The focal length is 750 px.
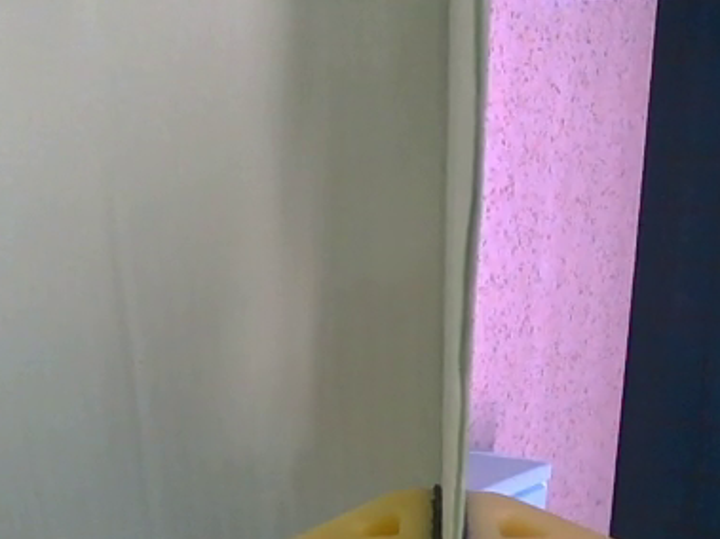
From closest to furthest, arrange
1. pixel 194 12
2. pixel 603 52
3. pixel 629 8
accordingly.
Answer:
pixel 194 12, pixel 603 52, pixel 629 8

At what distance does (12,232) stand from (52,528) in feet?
0.168

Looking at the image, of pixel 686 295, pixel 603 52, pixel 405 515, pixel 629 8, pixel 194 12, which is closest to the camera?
pixel 405 515

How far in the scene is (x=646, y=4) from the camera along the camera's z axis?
49.4cm

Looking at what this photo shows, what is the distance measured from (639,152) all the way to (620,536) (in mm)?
280

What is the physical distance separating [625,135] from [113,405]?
0.425m

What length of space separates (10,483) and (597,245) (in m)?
0.380

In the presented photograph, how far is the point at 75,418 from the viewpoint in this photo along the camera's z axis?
13.1 centimetres

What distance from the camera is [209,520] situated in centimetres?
13.2

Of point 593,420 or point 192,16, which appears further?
point 593,420

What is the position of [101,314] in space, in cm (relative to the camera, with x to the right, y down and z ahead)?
(-4.2, 0.7, 12.7)

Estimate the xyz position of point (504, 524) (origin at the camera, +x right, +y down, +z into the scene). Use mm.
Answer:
(16, 27, 79)

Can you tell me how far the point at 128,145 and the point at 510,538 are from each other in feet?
0.273

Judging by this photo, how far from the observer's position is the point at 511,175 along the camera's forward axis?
0.337 meters

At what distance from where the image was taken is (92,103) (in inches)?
4.72

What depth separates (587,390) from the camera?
1.507 feet

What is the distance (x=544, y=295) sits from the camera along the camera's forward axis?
1.258ft

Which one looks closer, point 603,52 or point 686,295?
point 603,52

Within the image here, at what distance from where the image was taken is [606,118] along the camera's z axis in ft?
1.446

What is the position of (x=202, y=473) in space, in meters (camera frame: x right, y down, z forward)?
(-0.026, 0.035, 0.130)

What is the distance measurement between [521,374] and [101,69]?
11.42 inches

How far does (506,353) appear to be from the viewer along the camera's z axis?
0.351 meters

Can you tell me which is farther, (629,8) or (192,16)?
(629,8)
